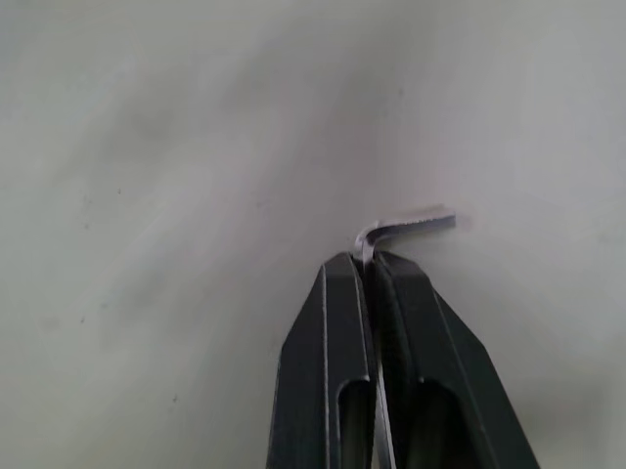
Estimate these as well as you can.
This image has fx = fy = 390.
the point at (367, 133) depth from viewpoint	0.10 meters
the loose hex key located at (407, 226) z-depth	0.10 meters
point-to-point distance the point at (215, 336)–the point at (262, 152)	0.05 meters
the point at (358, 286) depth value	0.08 meters
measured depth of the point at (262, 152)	0.10 meters
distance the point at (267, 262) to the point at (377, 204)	0.03 meters
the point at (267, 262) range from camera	0.10 meters
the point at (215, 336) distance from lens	0.09 meters
